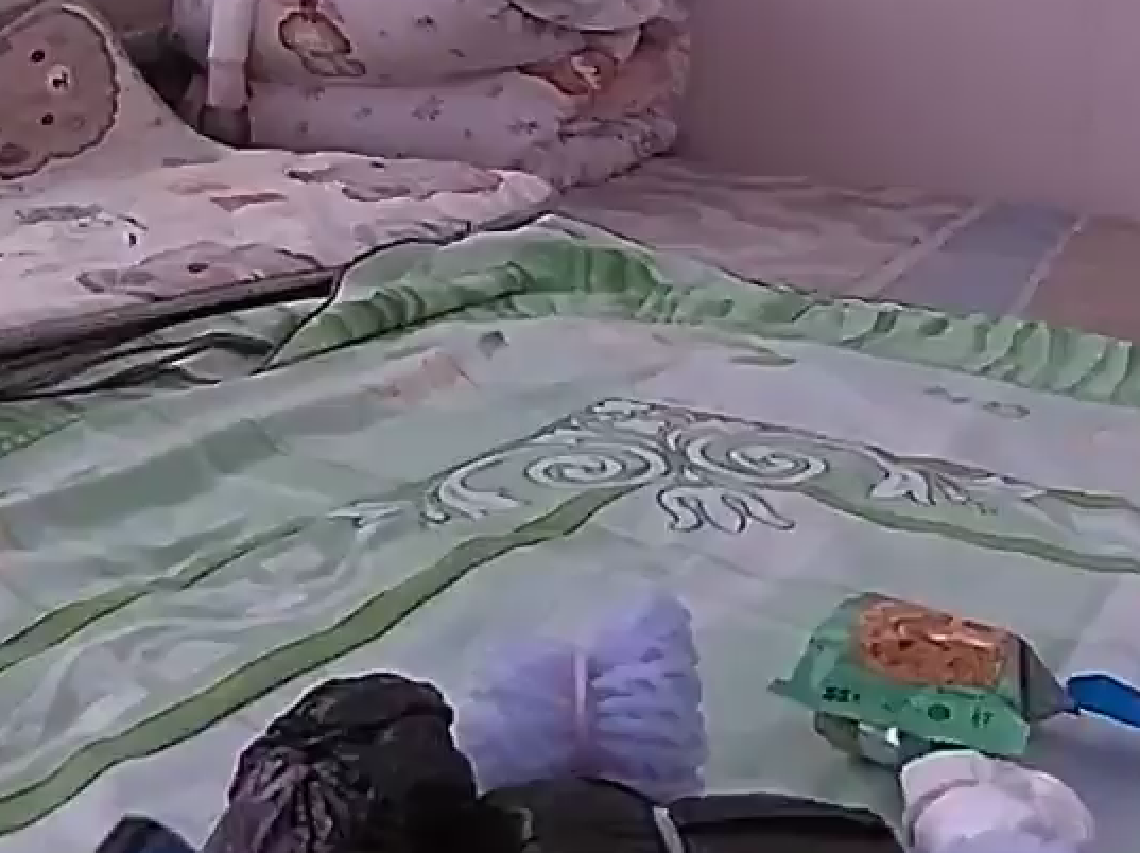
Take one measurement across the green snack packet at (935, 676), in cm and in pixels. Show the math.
True size ≈ 5.6 cm
Opposite edges: (864, 759), (981, 624)
Apparent size = √((981 − 864)² + (759 − 624)²) = 179 px
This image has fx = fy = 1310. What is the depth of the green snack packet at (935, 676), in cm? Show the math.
Distance from the camera = focal length × true size ÷ apparent size = 1310 × 5.6 ÷ 179 = 41.0 cm
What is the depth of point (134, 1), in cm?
152.1
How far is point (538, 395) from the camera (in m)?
0.772
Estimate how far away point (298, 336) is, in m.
0.821
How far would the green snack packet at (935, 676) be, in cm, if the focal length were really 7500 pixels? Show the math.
Distance from the camera = focal length × true size ÷ apparent size = 7500 × 5.6 ÷ 179 = 234.6 cm
